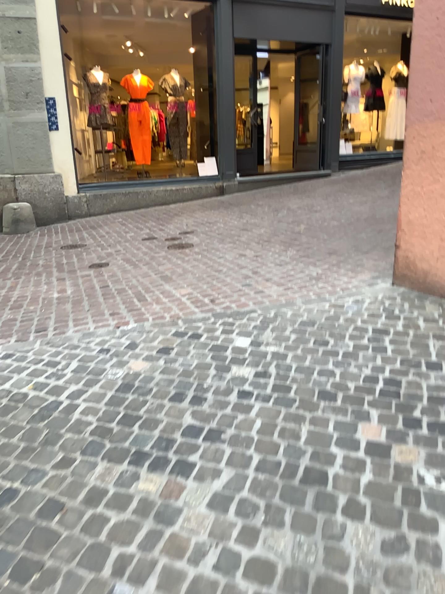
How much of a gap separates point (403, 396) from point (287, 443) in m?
0.62

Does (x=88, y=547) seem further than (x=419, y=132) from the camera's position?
No

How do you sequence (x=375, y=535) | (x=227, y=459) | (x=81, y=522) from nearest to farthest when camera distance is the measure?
(x=375, y=535), (x=81, y=522), (x=227, y=459)

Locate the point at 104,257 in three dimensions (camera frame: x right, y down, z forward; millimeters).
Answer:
(-1164, -326, 4871)

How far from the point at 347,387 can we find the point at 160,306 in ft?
4.98

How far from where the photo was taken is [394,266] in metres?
3.56

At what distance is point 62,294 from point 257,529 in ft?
8.80

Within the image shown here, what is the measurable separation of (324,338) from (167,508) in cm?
138

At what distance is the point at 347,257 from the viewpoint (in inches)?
163

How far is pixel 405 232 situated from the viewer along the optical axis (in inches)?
132

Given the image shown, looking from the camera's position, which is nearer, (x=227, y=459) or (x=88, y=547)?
(x=88, y=547)

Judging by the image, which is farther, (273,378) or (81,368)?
(81,368)

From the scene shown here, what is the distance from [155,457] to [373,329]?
149 centimetres

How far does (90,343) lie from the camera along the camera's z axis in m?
2.89

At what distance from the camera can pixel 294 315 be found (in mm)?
3068

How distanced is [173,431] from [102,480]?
354 millimetres

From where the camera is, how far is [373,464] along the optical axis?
1.83 metres

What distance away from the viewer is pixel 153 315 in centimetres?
323

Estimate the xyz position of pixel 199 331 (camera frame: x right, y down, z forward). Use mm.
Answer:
(-133, 247, 2938)

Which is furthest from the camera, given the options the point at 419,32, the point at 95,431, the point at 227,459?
the point at 419,32

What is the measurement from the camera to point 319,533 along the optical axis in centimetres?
158

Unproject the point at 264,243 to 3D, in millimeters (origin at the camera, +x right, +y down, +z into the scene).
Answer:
(416, -456, 4781)

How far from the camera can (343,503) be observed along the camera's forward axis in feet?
5.51
